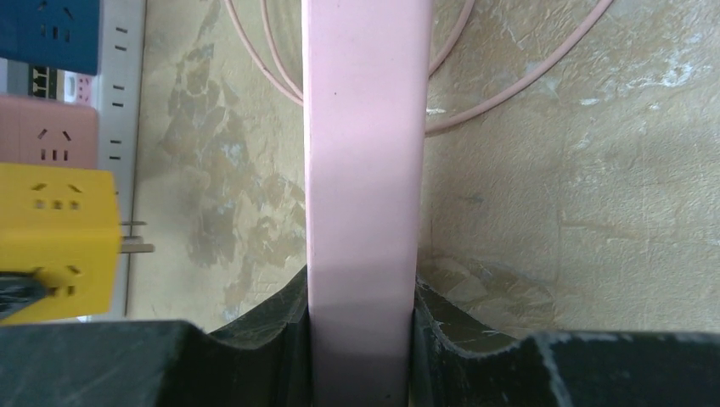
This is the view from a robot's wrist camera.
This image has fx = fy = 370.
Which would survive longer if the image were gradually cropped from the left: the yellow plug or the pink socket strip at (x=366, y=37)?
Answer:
the pink socket strip
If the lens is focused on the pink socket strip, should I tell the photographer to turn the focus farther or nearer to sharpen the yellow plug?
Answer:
farther
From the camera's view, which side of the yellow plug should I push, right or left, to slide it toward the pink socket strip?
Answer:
left
